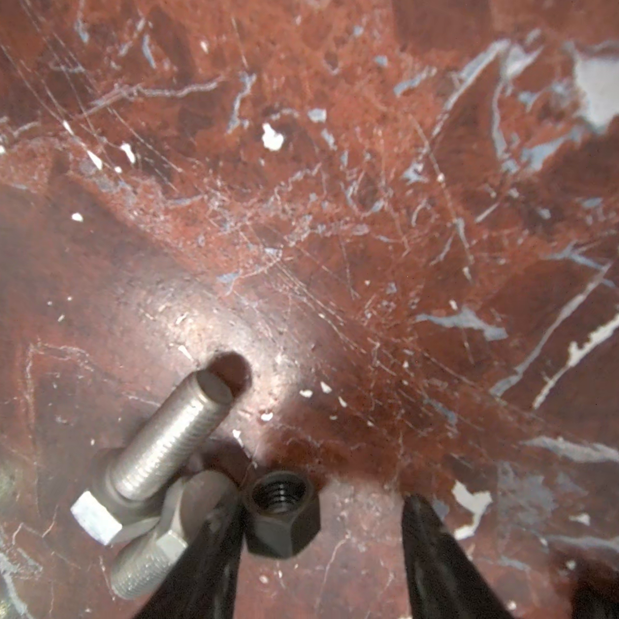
The black nut — depth? Use centimeters. Number only. Answer: 8.6
Width of the black nut please. Use centimeters. Number only. Answer: 1.8
